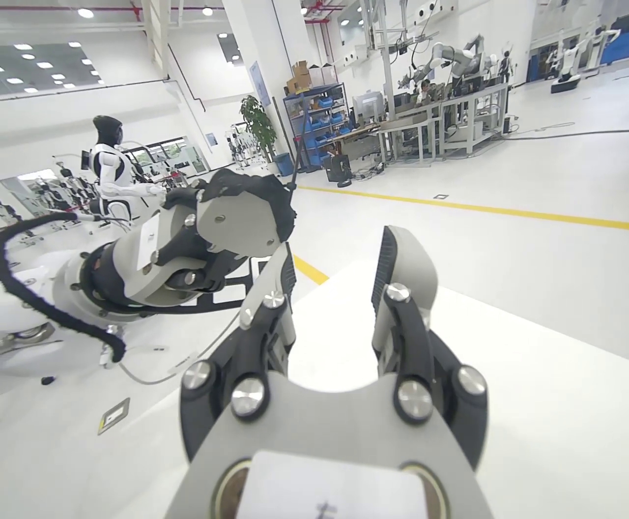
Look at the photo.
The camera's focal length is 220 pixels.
farther target (point (516, 159), point (565, 110)) = point (565, 110)
point (164, 150) depth value (m) = 5.2
camera-to-point (178, 33) distance (m) = 5.1
farther from camera (point (504, 281) vs point (355, 241)) = point (355, 241)
